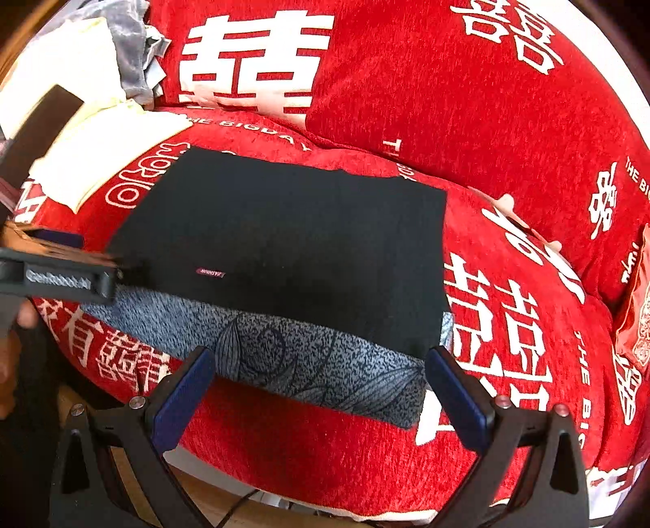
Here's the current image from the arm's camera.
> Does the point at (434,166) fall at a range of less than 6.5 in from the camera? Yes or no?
No.
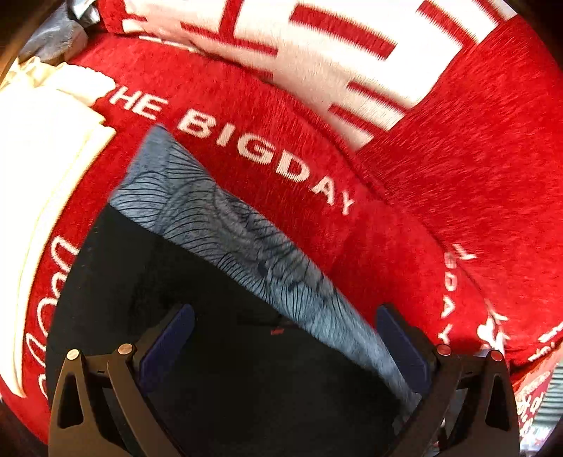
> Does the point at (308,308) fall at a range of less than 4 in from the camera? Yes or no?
No.
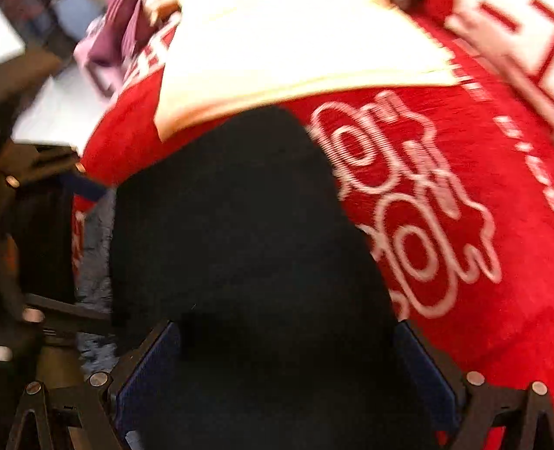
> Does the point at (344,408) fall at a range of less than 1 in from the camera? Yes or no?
No.
